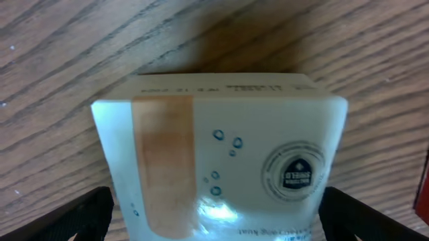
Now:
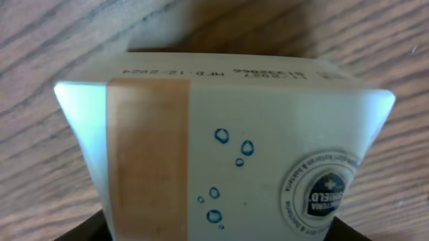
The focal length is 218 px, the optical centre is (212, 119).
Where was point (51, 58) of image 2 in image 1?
[82, 88]
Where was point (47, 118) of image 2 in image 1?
[76, 137]
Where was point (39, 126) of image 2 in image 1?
[68, 143]
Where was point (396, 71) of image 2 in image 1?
[374, 97]
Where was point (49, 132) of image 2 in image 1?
[76, 149]
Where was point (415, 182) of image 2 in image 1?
[399, 192]
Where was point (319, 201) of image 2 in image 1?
moved
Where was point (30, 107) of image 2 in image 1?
[62, 127]
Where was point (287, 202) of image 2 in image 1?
moved
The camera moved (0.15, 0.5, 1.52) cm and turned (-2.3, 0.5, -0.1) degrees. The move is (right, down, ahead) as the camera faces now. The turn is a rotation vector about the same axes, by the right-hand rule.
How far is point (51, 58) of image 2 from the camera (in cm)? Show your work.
In image 1: (82, 88)
Lens distortion: small
Without the rotation = (82, 88) rotated by (2.3, -0.5, 0.1) degrees = (79, 79)
Shift in x = 79 - 51 = 28 px
Pixels from centre = 79 - 212 = -133 px
Depth = (focal length × move right - pixels from centre × move ahead) / shift = (218 × 0.15 - (-133) × 1.52) / 28 = (32.7 - (-202.16)) / 28 = 234.86 / 28 = 8.4 cm
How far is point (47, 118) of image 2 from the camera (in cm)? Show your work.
In image 1: (76, 137)
Lens distortion: small
Without the rotation = (76, 137) rotated by (2.3, -0.5, 0.1) degrees = (74, 128)
Shift in x = 74 - 47 = 27 px
Pixels from centre = 74 - 212 = -138 px
Depth = (focal length × move right - pixels from centre × move ahead) / shift = (218 × 0.15 - (-138) × 1.52) / 27 = (32.7 - (-209.76)) / 27 = 242.46 / 27 = 9.0 cm
